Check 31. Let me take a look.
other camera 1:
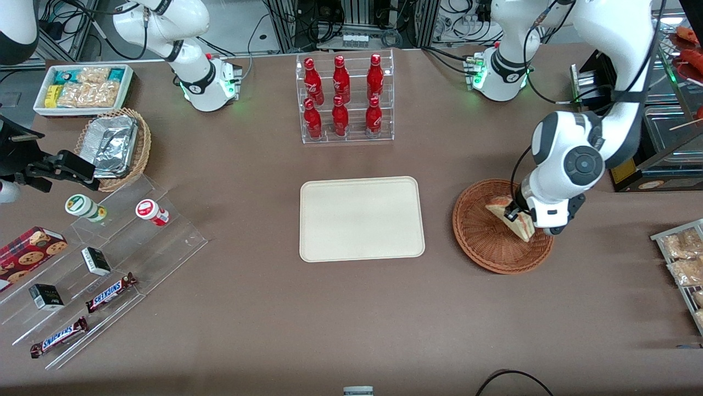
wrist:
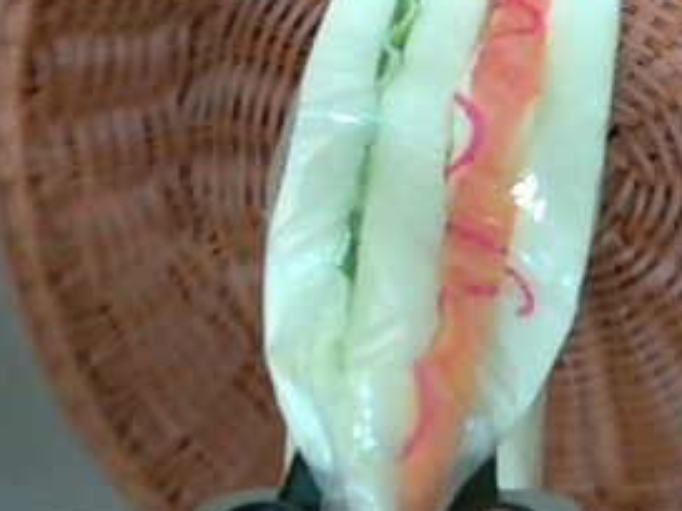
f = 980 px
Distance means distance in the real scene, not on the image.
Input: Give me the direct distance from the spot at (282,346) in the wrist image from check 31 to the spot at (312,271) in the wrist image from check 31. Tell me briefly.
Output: Close to 0.011 metres.
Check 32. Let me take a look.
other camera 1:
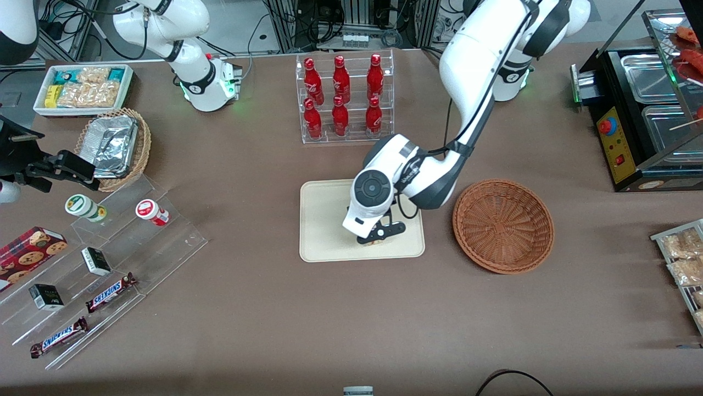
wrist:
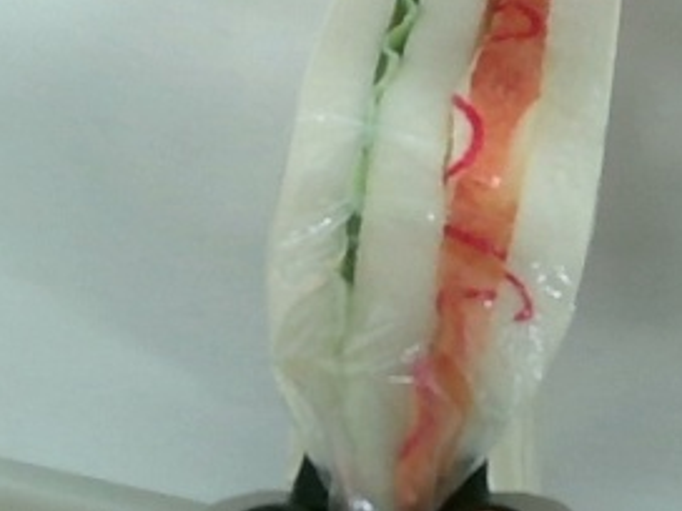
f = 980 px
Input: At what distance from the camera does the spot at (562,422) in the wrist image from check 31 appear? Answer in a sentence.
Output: That's 0.290 metres.
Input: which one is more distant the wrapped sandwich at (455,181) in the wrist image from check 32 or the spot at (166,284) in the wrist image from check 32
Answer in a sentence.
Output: That would be the spot at (166,284) in the wrist image from check 32.
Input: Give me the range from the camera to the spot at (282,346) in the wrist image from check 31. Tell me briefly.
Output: 0.139 metres from the camera.
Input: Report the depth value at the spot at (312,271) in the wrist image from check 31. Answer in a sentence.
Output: I'd say 0.140 metres.
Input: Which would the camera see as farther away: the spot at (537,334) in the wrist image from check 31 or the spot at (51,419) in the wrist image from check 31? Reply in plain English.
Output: Farther: the spot at (51,419) in the wrist image from check 31
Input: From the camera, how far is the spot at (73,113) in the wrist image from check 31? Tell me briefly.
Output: 0.268 metres.
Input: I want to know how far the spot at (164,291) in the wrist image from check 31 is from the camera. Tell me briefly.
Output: Somewhere near 0.297 metres.
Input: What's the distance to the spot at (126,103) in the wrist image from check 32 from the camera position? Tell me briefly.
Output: Around 0.254 metres.
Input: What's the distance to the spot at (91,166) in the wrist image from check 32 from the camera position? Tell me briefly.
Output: About 0.264 metres from the camera.
